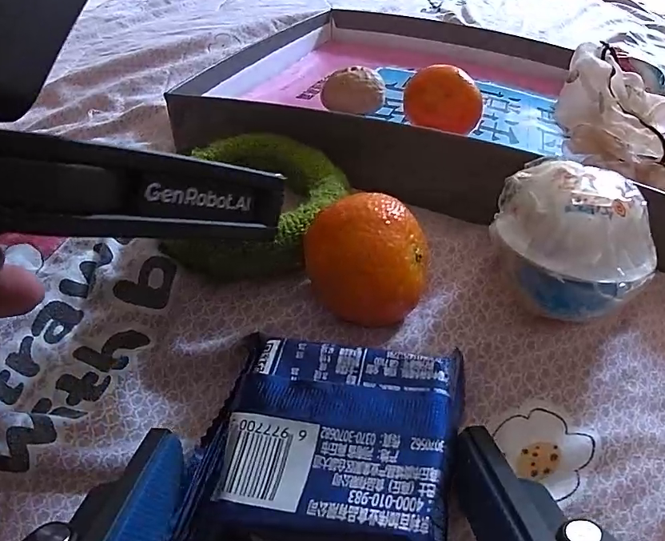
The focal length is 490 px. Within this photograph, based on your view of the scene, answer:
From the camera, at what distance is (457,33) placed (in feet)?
1.146

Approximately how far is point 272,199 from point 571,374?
10.1cm

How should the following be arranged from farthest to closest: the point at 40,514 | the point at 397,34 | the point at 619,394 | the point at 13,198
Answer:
the point at 397,34, the point at 619,394, the point at 40,514, the point at 13,198

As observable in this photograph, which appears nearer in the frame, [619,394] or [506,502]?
[506,502]

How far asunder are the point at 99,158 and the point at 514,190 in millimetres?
111

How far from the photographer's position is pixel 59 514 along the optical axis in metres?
0.101

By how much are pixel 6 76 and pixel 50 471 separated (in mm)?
100

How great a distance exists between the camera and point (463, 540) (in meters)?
0.102

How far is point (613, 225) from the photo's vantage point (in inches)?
4.46

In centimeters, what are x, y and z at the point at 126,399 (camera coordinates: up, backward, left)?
(-3.7, -13.1, 6.0)

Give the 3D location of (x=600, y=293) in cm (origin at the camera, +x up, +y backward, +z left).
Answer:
(-0.5, -11.3, -6.9)

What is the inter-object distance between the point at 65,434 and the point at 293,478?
7.2cm

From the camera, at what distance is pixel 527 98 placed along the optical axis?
29.8 cm

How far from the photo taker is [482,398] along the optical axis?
12.9 cm

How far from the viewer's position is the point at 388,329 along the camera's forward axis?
14.6cm

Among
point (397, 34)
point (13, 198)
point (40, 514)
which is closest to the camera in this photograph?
point (13, 198)

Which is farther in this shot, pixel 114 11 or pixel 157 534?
pixel 114 11

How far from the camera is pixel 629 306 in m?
0.154

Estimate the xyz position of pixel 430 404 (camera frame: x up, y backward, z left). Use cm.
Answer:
(-3.0, -10.6, -2.2)

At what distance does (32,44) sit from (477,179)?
158mm

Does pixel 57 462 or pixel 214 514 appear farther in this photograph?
pixel 57 462

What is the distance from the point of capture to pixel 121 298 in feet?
0.521

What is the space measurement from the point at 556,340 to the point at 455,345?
0.113ft
